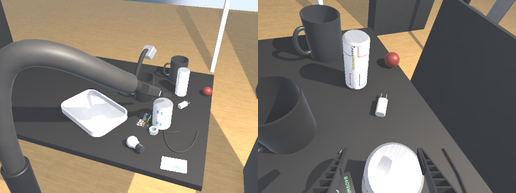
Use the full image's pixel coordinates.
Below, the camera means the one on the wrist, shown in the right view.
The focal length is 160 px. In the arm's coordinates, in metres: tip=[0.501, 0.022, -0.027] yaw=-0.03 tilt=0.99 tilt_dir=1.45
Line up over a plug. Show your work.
Plug: at (381, 106)
Going straight down, the gripper lands at: (379, 158)
Offset right in the image ≈ 0.012 m
Offset up in the image ≈ 0.135 m
Image right, in the arm's axes = (cos(yaw), sin(yaw)) = (cos(-0.03), sin(-0.03)) = (1.000, -0.030)
Image up, in the arm's axes = (-sin(yaw), cos(yaw)) = (0.030, 1.000)
Move = offset right · image right + offset up · image up = 0.012 · (1.000, -0.030) + 0.135 · (0.030, 1.000) = (0.016, 0.135) m
New position = tip + move = (0.501, 0.022) + (0.016, 0.135) = (0.517, 0.157) m
Length of the move = √(0.016² + 0.135²) = 0.136 m
Already lined up (within 0.02 m)? 0.136 ≥ 0.02, so no
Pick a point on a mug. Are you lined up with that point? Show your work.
Mug: at (276, 106)
Going straight down, the gripper lands at: (379, 158)
Offset right in the image ≈ -0.188 m
Offset up in the image ≈ 0.107 m
Image right, in the arm's axes = (cos(yaw), sin(yaw)) = (cos(-0.03), sin(-0.03)) = (1.000, -0.030)
Image up, in the arm's axes = (-sin(yaw), cos(yaw)) = (0.030, 1.000)
Move = offset right · image right + offset up · image up = -0.188 · (1.000, -0.030) + 0.107 · (0.030, 1.000) = (-0.185, 0.113) m
New position = tip + move = (0.501, 0.022) + (-0.185, 0.113) = (0.316, 0.135) m
Length of the move = √((-0.185)² + 0.113²) = 0.217 m
Lined up (within 0.02 m)? 0.217 ≥ 0.02, so no
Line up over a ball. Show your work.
Ball: at (392, 59)
Going straight down, the gripper lands at: (379, 158)
Offset right in the image ≈ 0.036 m
Offset up in the image ≈ 0.285 m
Image right, in the arm's axes = (cos(yaw), sin(yaw)) = (cos(-0.03), sin(-0.03)) = (1.000, -0.030)
Image up, in the arm's axes = (-sin(yaw), cos(yaw)) = (0.030, 1.000)
Move = offset right · image right + offset up · image up = 0.036 · (1.000, -0.030) + 0.285 · (0.030, 1.000) = (0.045, 0.284) m
New position = tip + move = (0.501, 0.022) + (0.045, 0.284) = (0.546, 0.306) m
Length of the move = √(0.045² + 0.284²) = 0.288 m
Already lined up (within 0.02 m)? 0.288 ≥ 0.02, so no
